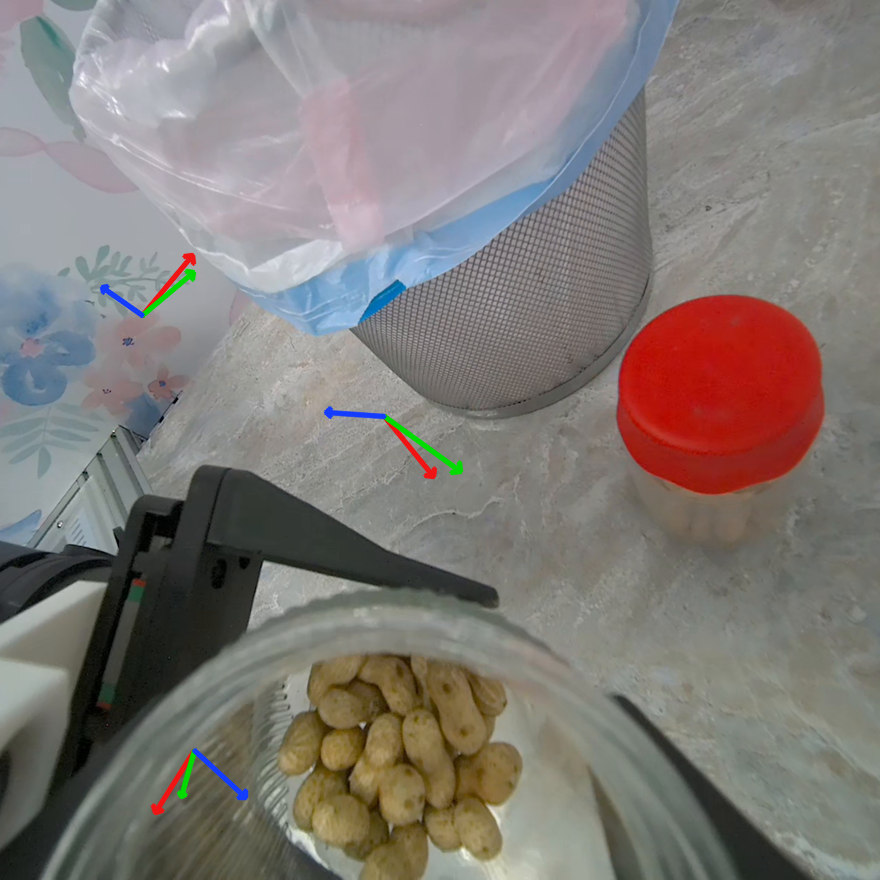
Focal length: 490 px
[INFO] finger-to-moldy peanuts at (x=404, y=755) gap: 5 millimeters
